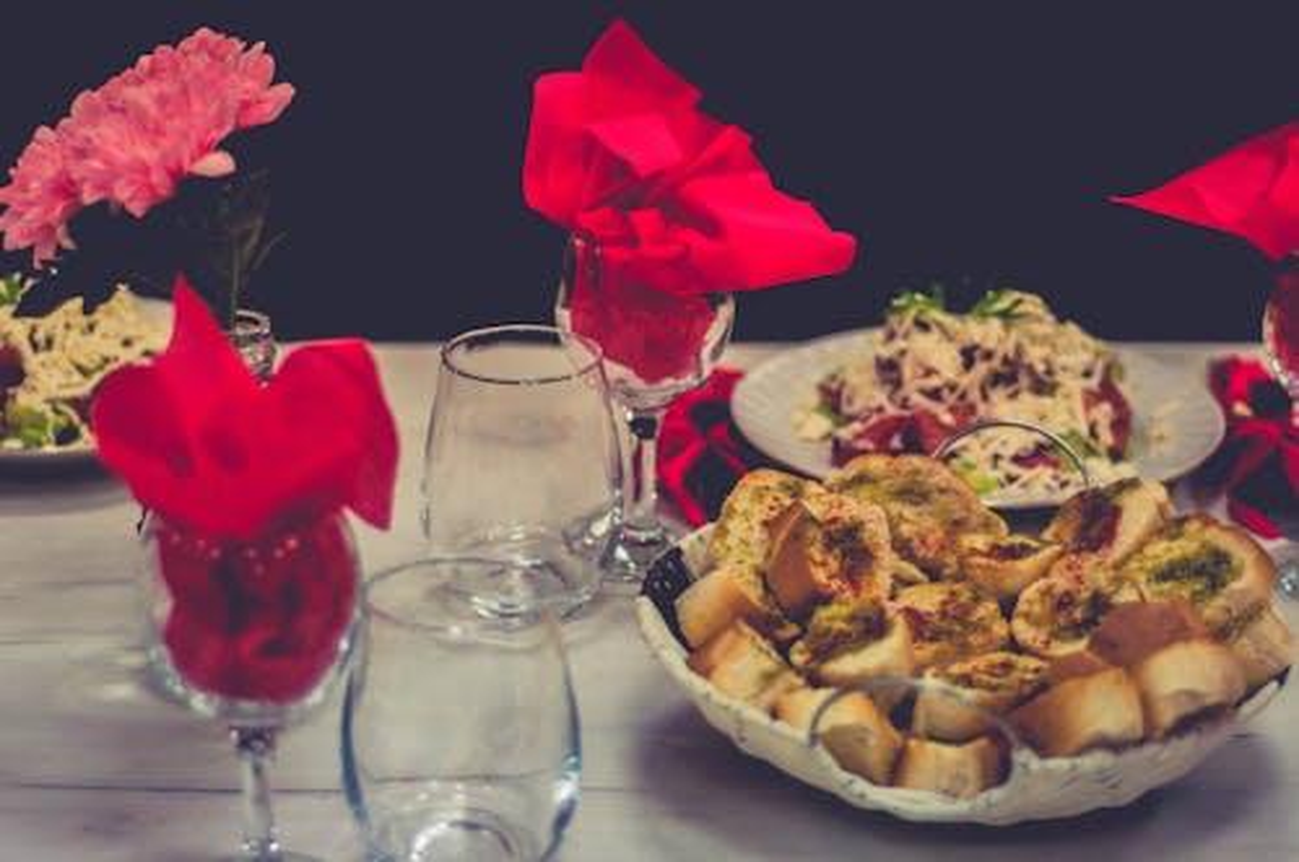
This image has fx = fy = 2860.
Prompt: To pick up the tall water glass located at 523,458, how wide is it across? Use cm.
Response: 9

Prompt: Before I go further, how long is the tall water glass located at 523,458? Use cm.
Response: 13

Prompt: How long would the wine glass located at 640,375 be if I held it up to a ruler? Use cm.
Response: 17

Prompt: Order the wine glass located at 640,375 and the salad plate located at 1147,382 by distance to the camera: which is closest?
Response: wine glass

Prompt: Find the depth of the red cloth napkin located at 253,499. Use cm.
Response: 106

